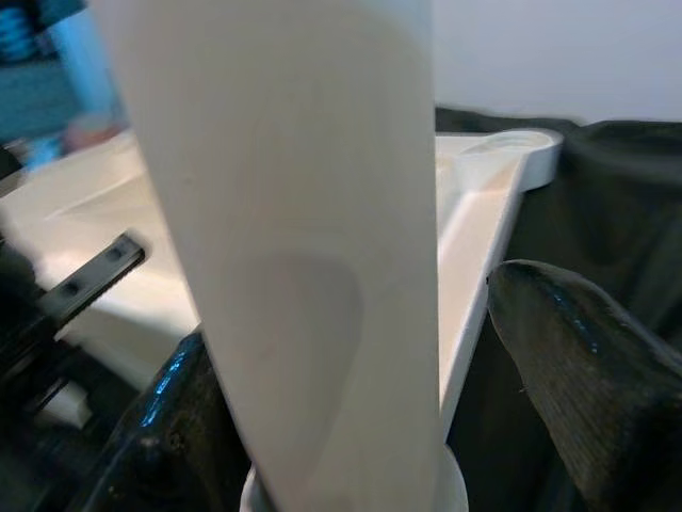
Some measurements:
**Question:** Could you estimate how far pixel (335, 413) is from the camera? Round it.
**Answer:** About 6 centimetres.

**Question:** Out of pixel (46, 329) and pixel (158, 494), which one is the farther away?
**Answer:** Pixel (46, 329) is farther.

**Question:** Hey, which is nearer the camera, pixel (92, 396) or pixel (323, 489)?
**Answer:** Pixel (323, 489) is nearer.

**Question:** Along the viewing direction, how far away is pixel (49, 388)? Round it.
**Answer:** About 15 centimetres from the camera.

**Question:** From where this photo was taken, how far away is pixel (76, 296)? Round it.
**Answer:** Its depth is about 15 centimetres.

